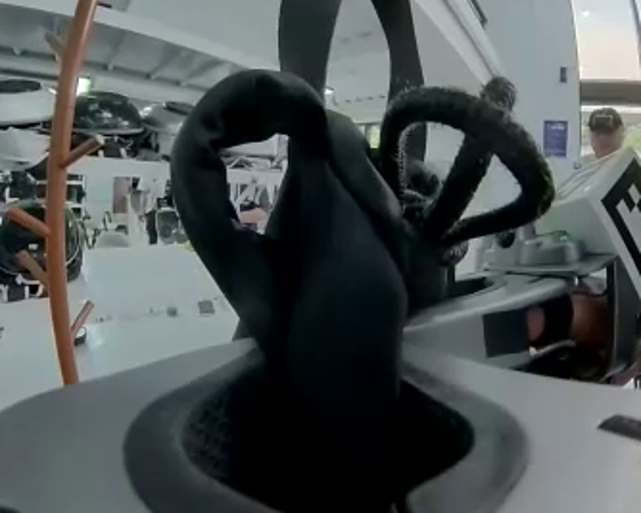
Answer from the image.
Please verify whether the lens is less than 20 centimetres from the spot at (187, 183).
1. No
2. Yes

2. Yes

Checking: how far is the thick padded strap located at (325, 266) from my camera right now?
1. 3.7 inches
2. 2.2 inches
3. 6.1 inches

1. 3.7 inches

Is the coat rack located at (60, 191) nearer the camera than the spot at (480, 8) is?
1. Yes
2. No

1. Yes

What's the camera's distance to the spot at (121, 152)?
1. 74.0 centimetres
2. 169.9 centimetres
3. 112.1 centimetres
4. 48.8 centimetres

1. 74.0 centimetres

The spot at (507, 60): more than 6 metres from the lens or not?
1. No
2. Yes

1. No

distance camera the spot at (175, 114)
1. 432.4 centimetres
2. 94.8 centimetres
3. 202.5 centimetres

2. 94.8 centimetres

